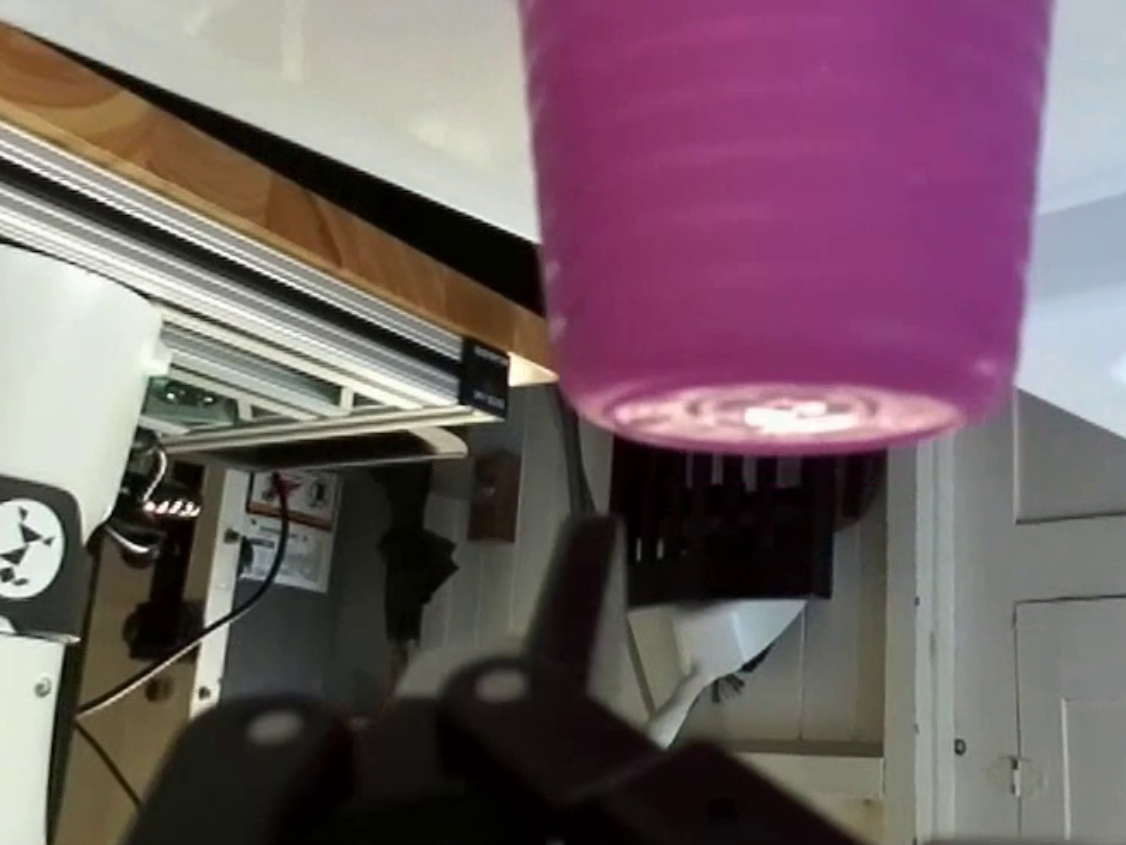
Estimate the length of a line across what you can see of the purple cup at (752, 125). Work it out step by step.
True size ≈ 5.8 cm
Edges: (531, 125), (1041, 125)
Apparent size = 1041 - 531 = 510 px
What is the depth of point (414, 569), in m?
2.041
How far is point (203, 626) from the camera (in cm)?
146.3
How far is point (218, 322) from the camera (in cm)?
56.6
